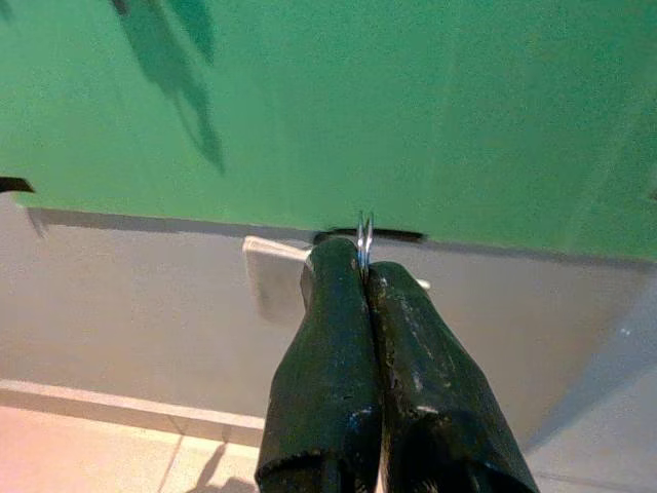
**Question:** What depth would a depth sensor at the camera report for the spot at (x=607, y=155)?
**Answer:** 26.5 centimeters

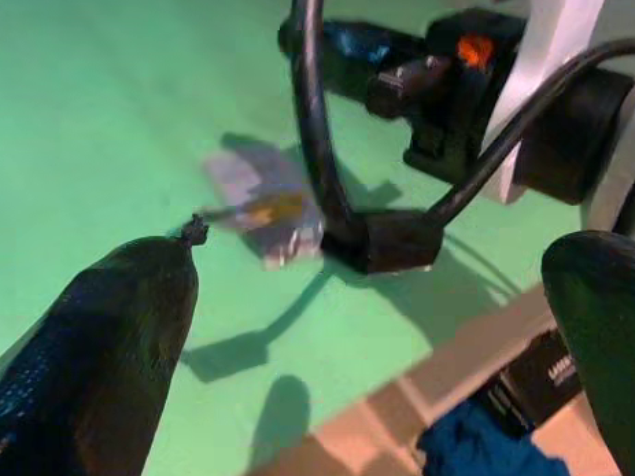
**Question:** What depth would a depth sensor at the camera report for the spot at (x=534, y=77)?
**Answer:** 16.8 centimeters

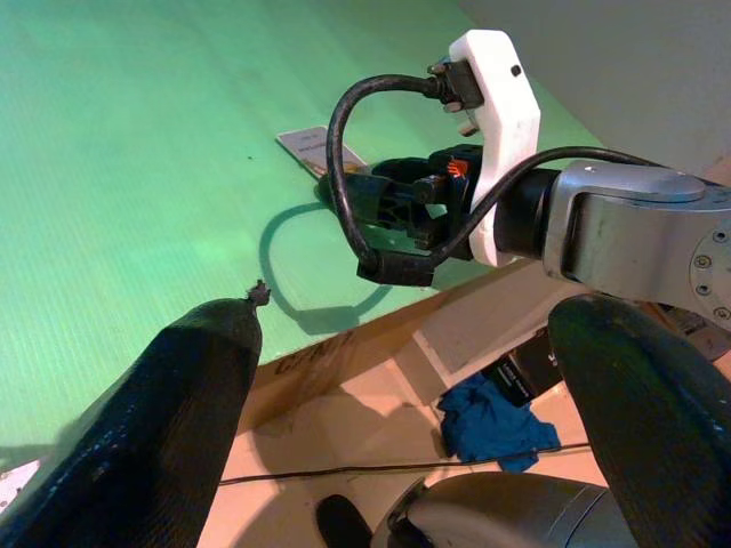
**Question:** What depth would a depth sensor at the camera report for the spot at (x=509, y=347)?
**Answer:** 87.1 centimeters

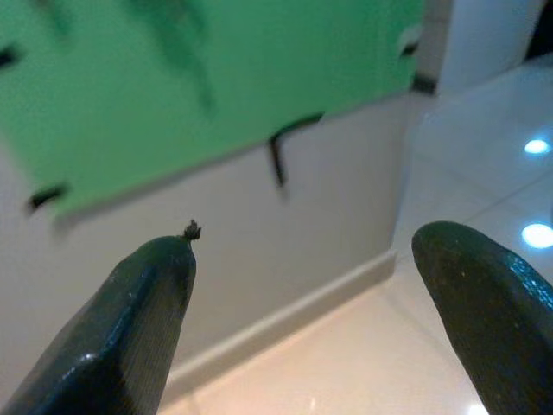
**Question:** What depth would a depth sensor at the camera report for the spot at (x=91, y=15)?
**Answer:** 34.4 centimeters

